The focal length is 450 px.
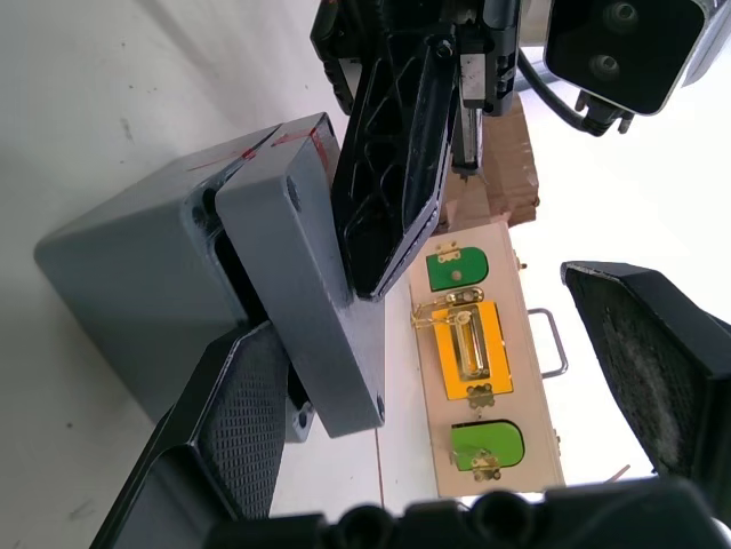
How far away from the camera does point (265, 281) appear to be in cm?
8.9

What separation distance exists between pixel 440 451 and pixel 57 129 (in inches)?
17.47

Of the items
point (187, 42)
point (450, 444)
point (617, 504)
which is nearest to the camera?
point (617, 504)

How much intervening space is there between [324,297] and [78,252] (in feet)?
0.164

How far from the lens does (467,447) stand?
1.483 ft

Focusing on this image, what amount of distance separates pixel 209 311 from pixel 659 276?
0.084 meters

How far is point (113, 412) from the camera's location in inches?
3.86

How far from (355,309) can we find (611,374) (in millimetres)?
55

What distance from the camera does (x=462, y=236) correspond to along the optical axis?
51.8 cm

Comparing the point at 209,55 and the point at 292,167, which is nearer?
the point at 292,167

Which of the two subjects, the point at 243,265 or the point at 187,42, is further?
the point at 187,42

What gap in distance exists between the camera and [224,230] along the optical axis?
9.0cm

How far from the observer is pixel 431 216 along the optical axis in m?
0.111

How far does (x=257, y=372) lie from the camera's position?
8.5cm

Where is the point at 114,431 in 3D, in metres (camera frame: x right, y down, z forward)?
(-0.056, 0.035, 0.098)

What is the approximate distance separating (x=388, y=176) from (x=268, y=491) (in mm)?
69

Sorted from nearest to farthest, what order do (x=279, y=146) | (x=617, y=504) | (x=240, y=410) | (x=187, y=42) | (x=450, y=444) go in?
(x=617, y=504) < (x=240, y=410) < (x=279, y=146) < (x=187, y=42) < (x=450, y=444)

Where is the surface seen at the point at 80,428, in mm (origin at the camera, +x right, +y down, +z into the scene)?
(-58, 32, 89)

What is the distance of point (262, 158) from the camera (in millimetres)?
99

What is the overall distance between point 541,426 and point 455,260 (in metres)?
0.194

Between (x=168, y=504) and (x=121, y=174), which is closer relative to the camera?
(x=168, y=504)

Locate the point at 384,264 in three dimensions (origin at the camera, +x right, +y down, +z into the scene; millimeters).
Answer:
(4, -2, 104)

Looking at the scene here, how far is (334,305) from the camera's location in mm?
92
